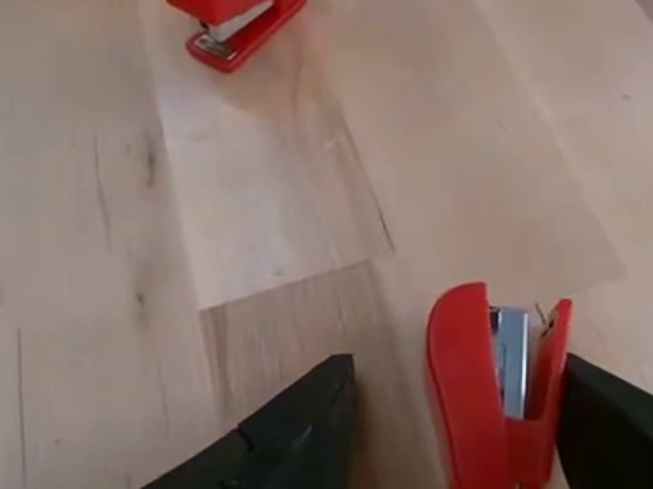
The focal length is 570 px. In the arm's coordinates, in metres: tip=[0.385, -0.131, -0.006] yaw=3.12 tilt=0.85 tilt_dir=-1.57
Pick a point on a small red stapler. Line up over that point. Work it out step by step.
Small red stapler: pixel (497, 392)
Spot straight below the gripper: (460, 372)
Offset right in the picture ≈ 0.005 m
Offset up in the picture ≈ -0.008 m
Picture right, in the arm's axes = (cos(yaw), sin(yaw)) = (cos(3.12), sin(3.12)) = (-1.000, 0.022)
Picture up, in the arm's axes = (-sin(yaw), cos(yaw)) = (-0.022, -1.000)
Move = offset right · picture right + offset up · picture up = 0.005 · (-1.000, 0.022) + (-0.008) · (-0.022, -1.000) = (-0.005, 0.008) m
New position = tip + move = (0.385, -0.131) + (-0.005, 0.008) = (0.380, -0.123) m
Distance to move = √((-0.005)² + 0.008²) = 0.009 m
Lined up before the move (within 0.02 m)? 0.009 < 0.02, so yes
